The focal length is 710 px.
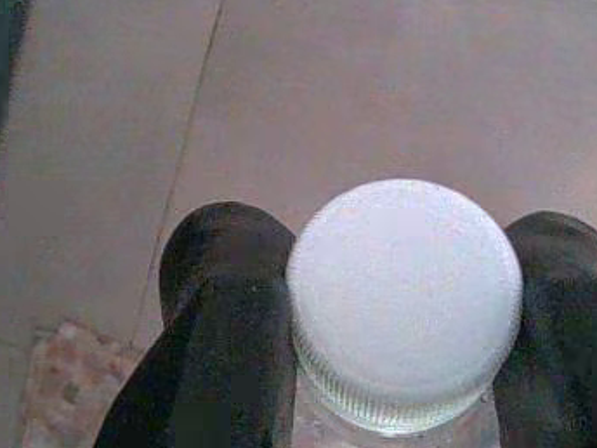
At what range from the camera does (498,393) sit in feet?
0.29

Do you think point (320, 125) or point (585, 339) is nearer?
point (585, 339)

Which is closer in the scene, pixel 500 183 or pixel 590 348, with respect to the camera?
pixel 590 348

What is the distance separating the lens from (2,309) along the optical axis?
75.7 centimetres

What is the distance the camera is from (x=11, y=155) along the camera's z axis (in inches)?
28.96

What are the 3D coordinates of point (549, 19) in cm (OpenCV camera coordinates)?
(21.9, -17.8, 60.0)

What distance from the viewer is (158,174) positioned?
2.305 feet

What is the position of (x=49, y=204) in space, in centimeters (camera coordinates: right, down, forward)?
(-25.0, -2.1, 73.2)

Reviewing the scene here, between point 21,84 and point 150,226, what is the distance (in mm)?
194

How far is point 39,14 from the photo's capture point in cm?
71.2

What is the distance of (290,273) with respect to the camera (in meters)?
0.08

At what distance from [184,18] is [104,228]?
22.1 cm

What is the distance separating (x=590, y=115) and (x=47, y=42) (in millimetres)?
523

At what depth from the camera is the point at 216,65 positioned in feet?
2.22

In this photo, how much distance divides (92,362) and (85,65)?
0.975 feet

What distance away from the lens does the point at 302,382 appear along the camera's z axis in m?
0.09

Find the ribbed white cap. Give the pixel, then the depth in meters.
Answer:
(401, 297), 0.080 meters

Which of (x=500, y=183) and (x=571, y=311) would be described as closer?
(x=571, y=311)
